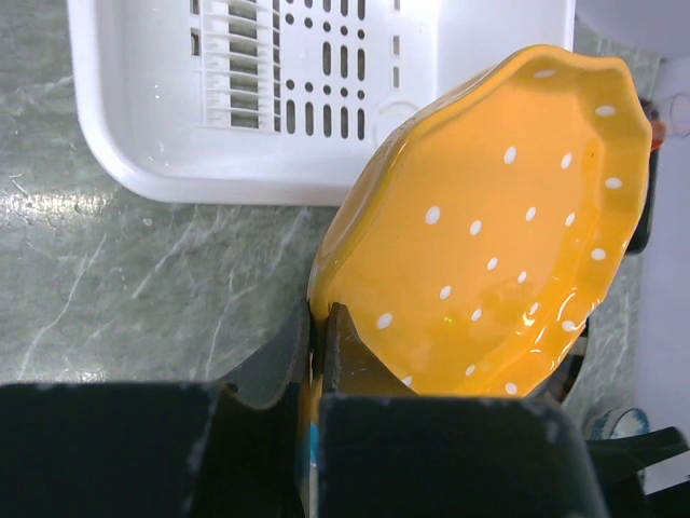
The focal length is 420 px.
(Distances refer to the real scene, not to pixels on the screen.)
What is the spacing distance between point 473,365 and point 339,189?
128 millimetres

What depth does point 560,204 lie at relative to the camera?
20.7 centimetres

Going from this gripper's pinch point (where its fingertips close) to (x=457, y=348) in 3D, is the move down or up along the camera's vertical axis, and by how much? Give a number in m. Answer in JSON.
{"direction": "down", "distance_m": 0.026}

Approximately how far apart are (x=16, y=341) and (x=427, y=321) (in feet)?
1.072

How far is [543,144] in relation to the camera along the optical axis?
0.181m

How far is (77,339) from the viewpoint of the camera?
13.62 inches

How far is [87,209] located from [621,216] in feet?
1.227

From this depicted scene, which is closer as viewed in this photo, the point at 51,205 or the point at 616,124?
the point at 616,124

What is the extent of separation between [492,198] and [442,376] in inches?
3.68

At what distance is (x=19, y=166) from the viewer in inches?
12.48

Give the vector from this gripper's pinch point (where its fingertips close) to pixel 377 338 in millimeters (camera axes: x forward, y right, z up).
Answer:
(25, 20, -14)

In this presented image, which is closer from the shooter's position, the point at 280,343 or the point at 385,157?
the point at 280,343

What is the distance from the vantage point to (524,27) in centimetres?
36.4

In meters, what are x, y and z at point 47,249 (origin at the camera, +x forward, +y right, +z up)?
(0.331, -0.234, 0.009)

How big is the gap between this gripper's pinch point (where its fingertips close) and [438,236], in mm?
56

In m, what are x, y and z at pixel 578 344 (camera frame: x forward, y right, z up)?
(0.559, 0.314, -0.111)

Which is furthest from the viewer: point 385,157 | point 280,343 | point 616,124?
point 616,124

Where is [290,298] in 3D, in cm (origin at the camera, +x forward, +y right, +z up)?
(43.0, -5.4, -3.7)

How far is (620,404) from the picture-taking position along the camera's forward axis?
743mm

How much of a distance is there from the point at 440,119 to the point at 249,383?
10.5cm

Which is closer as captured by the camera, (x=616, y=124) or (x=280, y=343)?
(x=280, y=343)

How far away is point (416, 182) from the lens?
15.4cm

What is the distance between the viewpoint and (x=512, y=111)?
0.165 meters

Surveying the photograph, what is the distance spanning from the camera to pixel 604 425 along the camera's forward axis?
0.654m

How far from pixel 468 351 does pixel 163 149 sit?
0.280 metres

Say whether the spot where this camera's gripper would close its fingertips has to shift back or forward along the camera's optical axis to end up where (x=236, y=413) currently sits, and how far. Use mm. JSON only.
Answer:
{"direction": "back", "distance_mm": 108}

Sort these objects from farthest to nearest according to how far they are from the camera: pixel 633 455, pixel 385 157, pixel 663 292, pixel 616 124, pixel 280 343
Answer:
pixel 663 292, pixel 633 455, pixel 616 124, pixel 385 157, pixel 280 343
